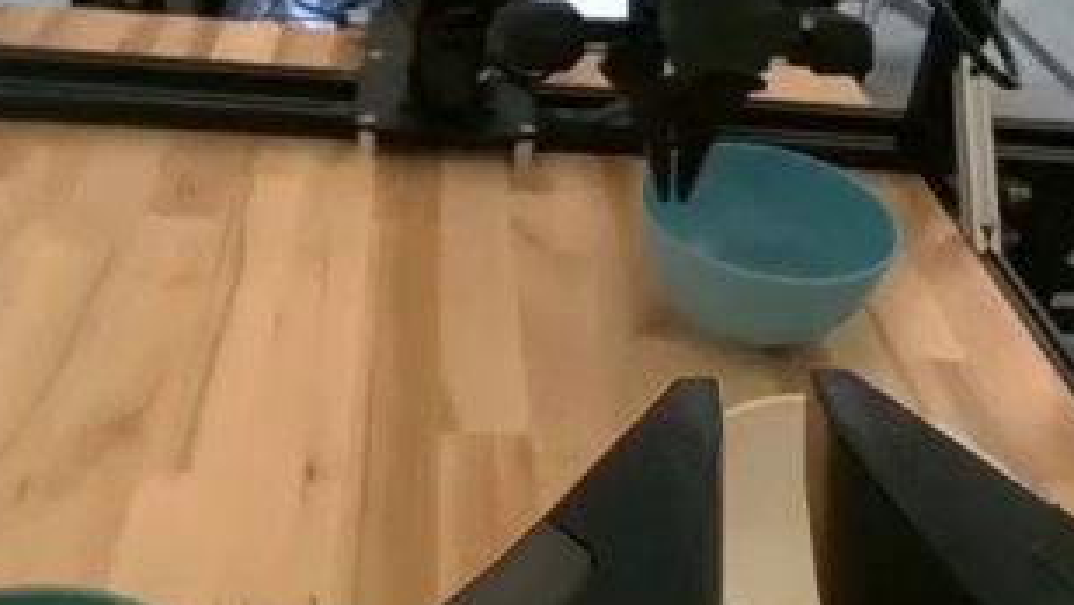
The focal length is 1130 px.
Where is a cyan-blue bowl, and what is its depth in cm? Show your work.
Pixel: (755, 220)
Edges: (648, 245), (895, 245)
Apparent size = 895 − 648 = 247 px
Real size ≈ 14.7 cm
Depth = focal length × real size / apparent size = 1130 × 14.7 / 247 = 67.3 cm
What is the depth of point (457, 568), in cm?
48.2
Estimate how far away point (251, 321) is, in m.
0.599
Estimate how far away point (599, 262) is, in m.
0.703
